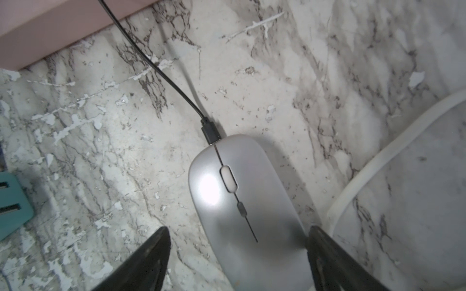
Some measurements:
Operator: How far forward is the plug at pixel (x=212, y=132), measured from the fingertips along where the gripper points? Report lengths in cm. Roughly is fine.
Robot: 5 cm more.
Operator: Give the two-axis move, ignoring depth, that centers the gripper on the silver mouse at pixel (x=247, y=201). Report lengths in cm. Roughly is fine.
Robot: 1 cm to the right and 2 cm up.
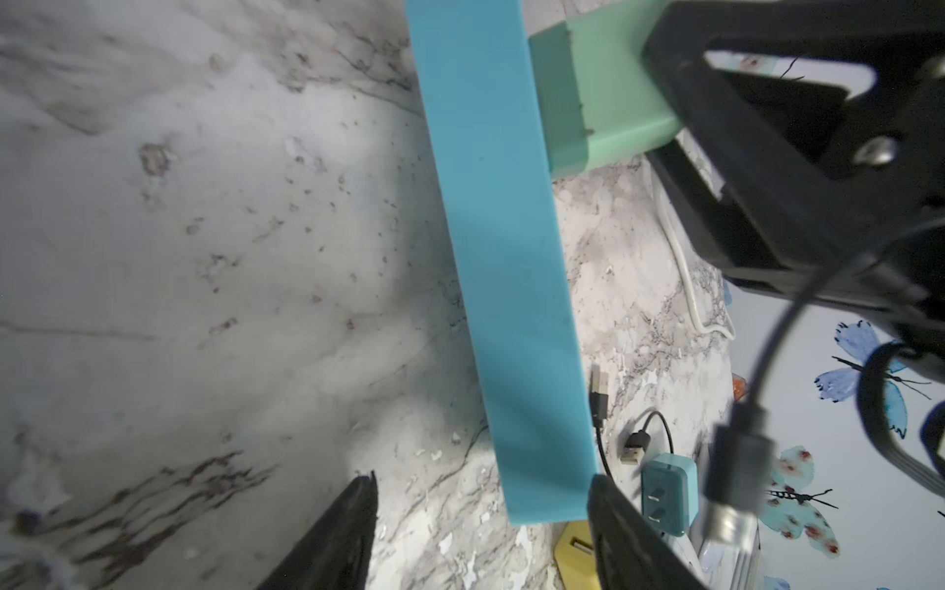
Operator: How far forward is the blue power strip at pixel (x=506, y=255), measured from the fingertips along where the gripper points? Report lengths in cm. Roughly is fine.
Robot: 3 cm more.
Operator: Give the two-axis move, ignoring depth, that centers the gripper on the blue power strip at pixel (x=506, y=255). Report lengths in cm. Roughly is fine.
Robot: 1 cm to the right and 6 cm up.
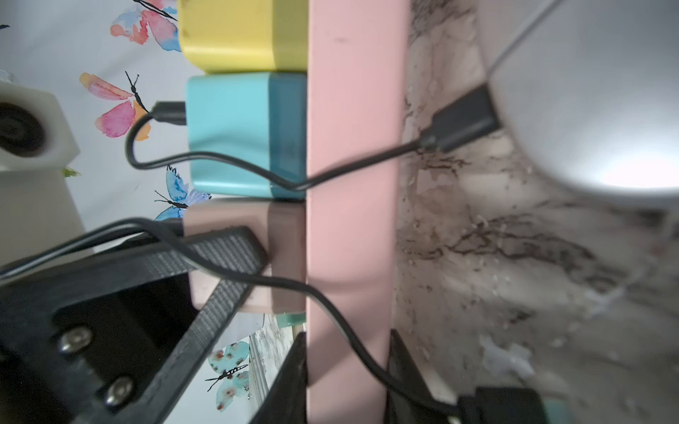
Operator: How far forward is the pink adapter at pixel (x=286, y=239), measured from the fingertips along where the gripper points? Report lengths in cm. Roughly is fine.
Robot: 1 cm more.
Operator: Give the two-axis move, ignoring depth, that centers the gripper on the pink power strip at pixel (x=352, y=110). Report lengths in cm. Roughly is fine.
Robot: 0 cm to the right and 8 cm up.
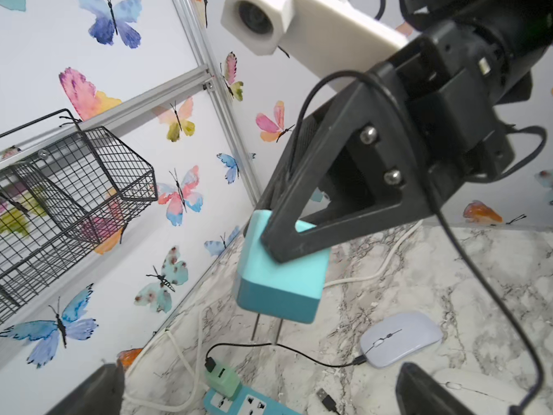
Operator: How far forward is the teal charger, measured from the fingertips along where the gripper points? Report lengths in cm. Roughly is fine.
Robot: 2 cm more.
Operator: Give the two-axis move, ignoring depth, that centers the gripper on the green adapter. Report lengths in cm. Roughly is fine.
Robot: 4 cm to the left and 27 cm down.
